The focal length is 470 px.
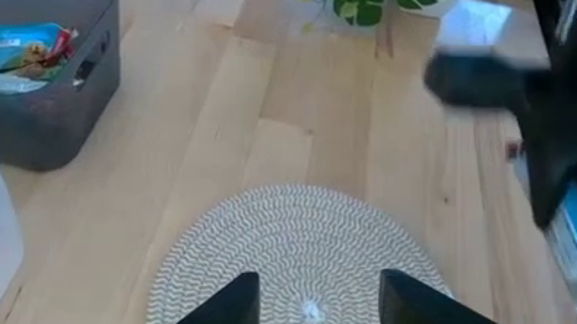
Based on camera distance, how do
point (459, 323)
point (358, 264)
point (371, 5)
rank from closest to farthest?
point (459, 323) < point (358, 264) < point (371, 5)

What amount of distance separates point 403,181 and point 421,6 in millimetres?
184

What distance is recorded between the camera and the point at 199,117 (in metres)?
0.395

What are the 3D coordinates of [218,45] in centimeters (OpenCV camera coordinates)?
(-6.7, -10.9, 45.8)

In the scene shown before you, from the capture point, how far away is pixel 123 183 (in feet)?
1.116

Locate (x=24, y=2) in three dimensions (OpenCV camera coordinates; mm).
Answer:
(-213, -128, 380)

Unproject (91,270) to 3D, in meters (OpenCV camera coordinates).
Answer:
(-0.127, 0.070, 0.292)

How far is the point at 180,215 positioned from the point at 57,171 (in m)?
0.098

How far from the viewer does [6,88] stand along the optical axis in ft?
1.087

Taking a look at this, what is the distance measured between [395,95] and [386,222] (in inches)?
5.91

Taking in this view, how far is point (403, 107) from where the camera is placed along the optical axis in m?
0.443

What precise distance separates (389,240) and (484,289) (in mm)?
74

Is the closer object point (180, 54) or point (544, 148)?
point (544, 148)

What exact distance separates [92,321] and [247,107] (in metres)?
0.216

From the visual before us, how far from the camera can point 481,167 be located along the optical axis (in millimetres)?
409

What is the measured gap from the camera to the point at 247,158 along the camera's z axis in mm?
374

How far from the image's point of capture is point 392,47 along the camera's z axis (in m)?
0.499

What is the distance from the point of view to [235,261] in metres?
0.307

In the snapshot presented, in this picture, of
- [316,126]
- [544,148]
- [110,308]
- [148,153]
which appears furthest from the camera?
[316,126]

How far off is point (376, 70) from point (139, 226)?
0.901 ft

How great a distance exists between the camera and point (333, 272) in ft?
1.031

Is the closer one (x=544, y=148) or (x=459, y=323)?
(x=459, y=323)

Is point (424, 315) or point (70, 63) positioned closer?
point (424, 315)
